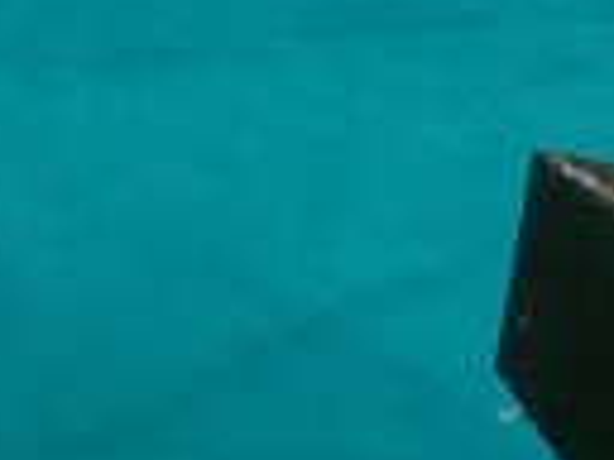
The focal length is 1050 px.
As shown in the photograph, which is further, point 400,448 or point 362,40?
point 362,40

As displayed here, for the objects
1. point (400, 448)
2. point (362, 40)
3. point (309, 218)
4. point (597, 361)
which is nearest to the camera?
point (597, 361)

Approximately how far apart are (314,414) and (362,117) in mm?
77

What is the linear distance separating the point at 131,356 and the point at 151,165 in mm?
51

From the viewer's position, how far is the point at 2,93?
0.236 meters

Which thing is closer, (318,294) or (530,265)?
(530,265)

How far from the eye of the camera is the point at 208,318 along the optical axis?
201 mm

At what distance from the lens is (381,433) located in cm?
18.9

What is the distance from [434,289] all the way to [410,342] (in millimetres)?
14

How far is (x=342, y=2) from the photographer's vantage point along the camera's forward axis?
0.264 metres

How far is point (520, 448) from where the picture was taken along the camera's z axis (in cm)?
19.1

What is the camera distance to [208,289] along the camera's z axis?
0.205 metres

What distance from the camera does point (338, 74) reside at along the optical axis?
0.249m

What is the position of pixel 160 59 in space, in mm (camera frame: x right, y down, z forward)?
(-35, -40, 247)

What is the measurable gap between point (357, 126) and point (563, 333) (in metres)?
0.133

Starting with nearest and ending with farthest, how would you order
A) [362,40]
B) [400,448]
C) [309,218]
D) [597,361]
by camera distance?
[597,361] → [400,448] → [309,218] → [362,40]

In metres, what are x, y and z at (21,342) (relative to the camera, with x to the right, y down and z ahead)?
(-0.053, 0.021, 0.191)

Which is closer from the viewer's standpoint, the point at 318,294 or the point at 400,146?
the point at 318,294

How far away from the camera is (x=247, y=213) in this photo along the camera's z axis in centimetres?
22.0

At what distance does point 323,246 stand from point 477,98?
0.056 m

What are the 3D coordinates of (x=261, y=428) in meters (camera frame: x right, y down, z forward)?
(-0.008, 0.035, 0.186)

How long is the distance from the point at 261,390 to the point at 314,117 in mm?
73

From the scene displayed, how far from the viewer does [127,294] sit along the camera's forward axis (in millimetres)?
202
